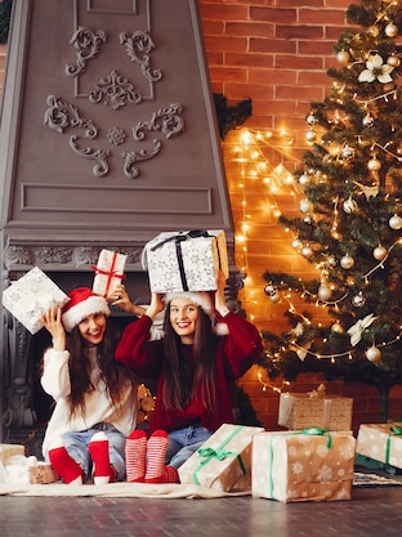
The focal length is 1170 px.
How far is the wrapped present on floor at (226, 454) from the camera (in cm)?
484.0
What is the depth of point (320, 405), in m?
6.121
